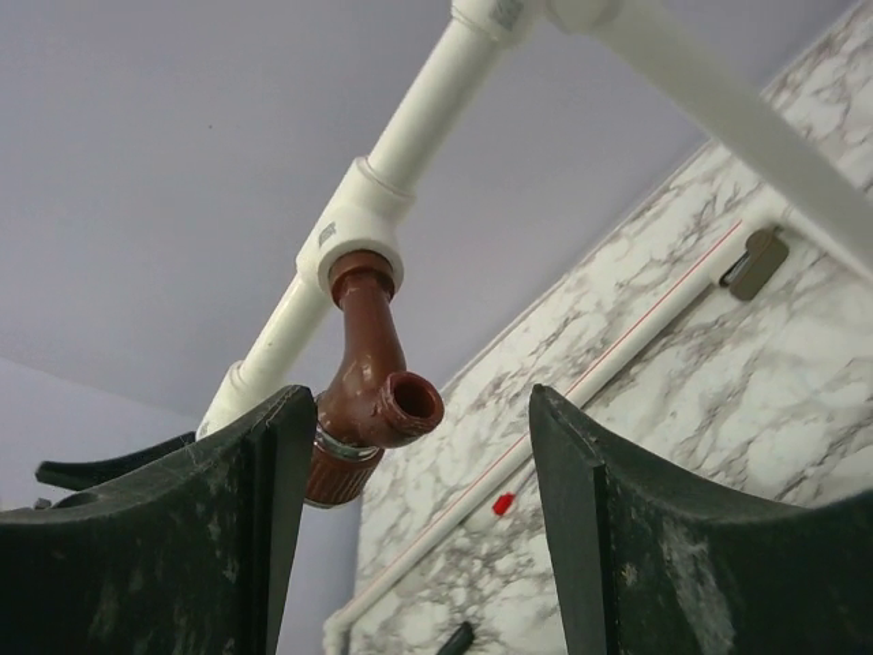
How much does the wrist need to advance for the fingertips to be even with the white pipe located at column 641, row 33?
141 mm

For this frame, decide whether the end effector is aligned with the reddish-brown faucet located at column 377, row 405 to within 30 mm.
yes

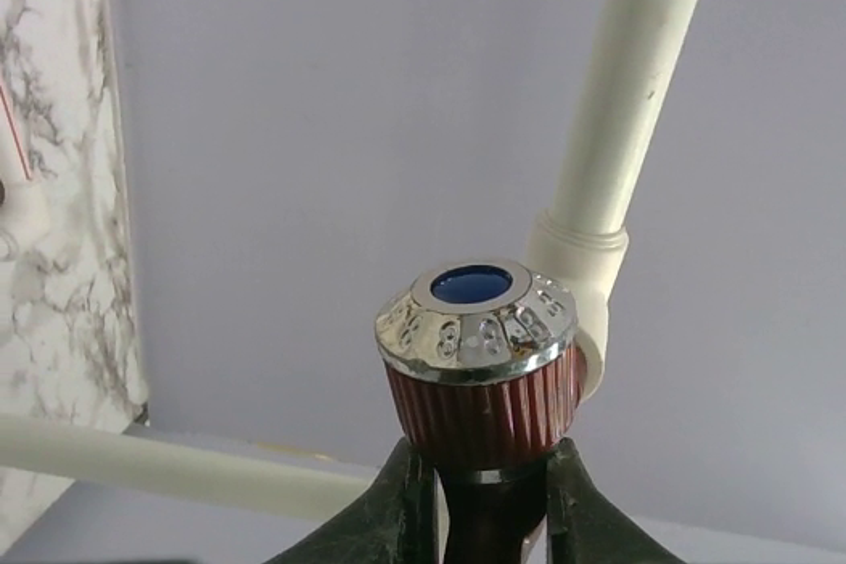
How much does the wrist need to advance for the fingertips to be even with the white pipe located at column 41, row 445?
82 mm

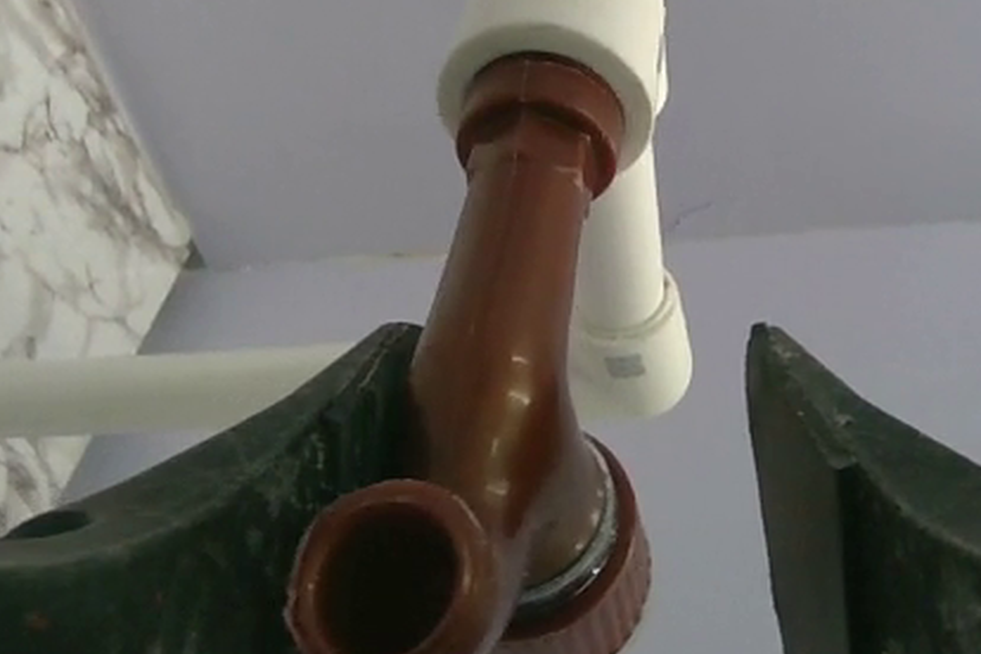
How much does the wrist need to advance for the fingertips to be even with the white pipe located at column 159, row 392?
67 mm

